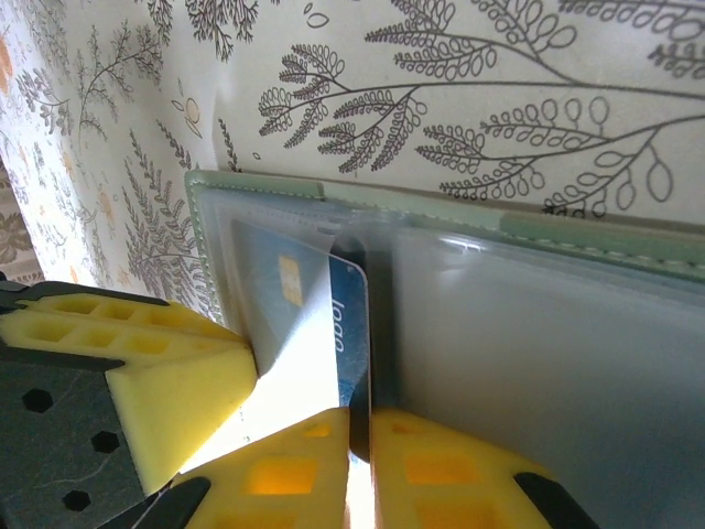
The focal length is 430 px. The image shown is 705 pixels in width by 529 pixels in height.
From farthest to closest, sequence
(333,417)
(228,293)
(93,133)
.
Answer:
(93,133) → (228,293) → (333,417)

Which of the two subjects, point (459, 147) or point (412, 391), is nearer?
point (459, 147)

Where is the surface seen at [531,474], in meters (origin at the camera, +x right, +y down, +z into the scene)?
(0.026, 0.031, 0.062)

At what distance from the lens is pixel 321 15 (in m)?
0.083

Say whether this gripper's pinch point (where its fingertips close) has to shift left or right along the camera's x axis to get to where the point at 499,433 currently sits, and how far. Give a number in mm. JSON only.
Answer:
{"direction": "right", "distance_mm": 26}

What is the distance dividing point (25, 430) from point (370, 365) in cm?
8.0

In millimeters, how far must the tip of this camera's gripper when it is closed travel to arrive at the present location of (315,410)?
29

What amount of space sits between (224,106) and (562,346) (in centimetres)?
10.1

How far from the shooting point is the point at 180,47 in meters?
0.123

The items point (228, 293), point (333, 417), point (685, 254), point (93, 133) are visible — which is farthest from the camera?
point (93, 133)

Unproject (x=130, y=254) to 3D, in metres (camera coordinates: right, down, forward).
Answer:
(-0.117, -0.005, 0.221)

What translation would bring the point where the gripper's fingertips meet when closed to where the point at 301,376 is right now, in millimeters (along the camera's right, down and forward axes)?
(-16, -5, 26)

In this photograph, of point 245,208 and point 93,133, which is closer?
point 245,208

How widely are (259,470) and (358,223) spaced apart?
49 mm

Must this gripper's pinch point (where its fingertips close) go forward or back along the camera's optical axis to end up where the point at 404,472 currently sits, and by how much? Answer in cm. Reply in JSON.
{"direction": "back", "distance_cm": 2.9}

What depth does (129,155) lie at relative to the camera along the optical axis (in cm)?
17.8

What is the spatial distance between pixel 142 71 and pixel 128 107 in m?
0.024

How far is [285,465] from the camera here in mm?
71

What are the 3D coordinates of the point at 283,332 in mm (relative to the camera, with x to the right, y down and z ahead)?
(-20, 19, 119)

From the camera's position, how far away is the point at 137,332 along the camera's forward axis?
4.62 inches

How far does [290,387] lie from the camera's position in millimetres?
126

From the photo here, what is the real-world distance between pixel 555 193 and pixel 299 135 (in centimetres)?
5.9

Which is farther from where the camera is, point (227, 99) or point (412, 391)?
point (227, 99)

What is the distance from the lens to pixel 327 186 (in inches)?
3.80

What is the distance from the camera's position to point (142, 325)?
0.401 ft

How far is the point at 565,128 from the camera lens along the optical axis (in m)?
0.059
